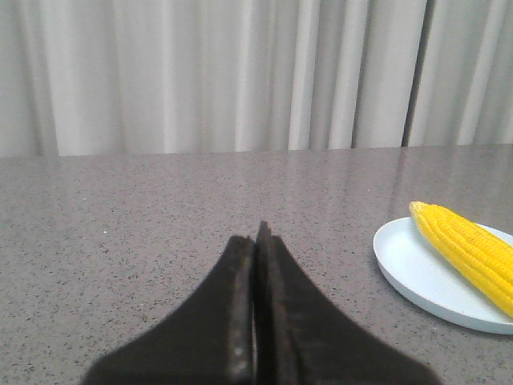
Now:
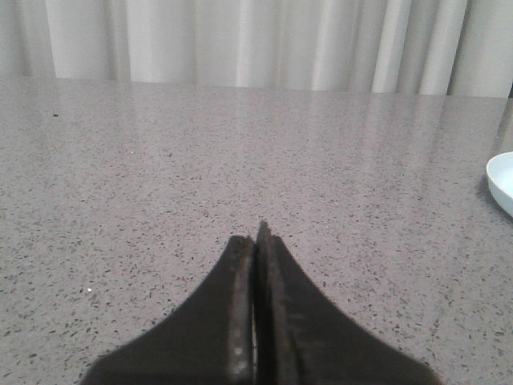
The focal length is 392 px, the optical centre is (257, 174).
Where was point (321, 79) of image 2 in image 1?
[243, 141]
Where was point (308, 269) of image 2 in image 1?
hidden
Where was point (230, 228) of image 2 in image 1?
hidden
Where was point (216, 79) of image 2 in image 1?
[145, 147]
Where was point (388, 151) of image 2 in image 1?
[301, 221]
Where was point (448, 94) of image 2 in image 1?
[352, 147]
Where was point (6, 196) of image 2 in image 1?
out of view
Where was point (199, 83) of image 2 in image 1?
[128, 152]
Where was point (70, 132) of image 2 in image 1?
[5, 234]
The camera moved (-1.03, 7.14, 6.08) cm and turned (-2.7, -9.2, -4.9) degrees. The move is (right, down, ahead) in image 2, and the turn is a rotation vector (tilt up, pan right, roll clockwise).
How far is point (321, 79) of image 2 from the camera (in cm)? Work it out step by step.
Match in image 1: (243, 141)
Lens distortion: small
With the camera's turn undone = (243, 141) rotated by (2.7, 9.2, 4.9) degrees = (310, 124)
Disparity in y = 124 - 79 = 45 px
Pixels from centre = 124 - 174 = -50 px
Depth = (focal length * move down - pixels from centre * move ahead) / disparity = (392 * 7.14 - (-50) * 6.08) / 45 = (2798.88 - (-304)) / 45 = 3102.88 / 45 = 69.0 cm
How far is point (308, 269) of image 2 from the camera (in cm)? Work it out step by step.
Match in image 1: hidden, so can't triangulate
Estimated depth ≈ 24.1 cm
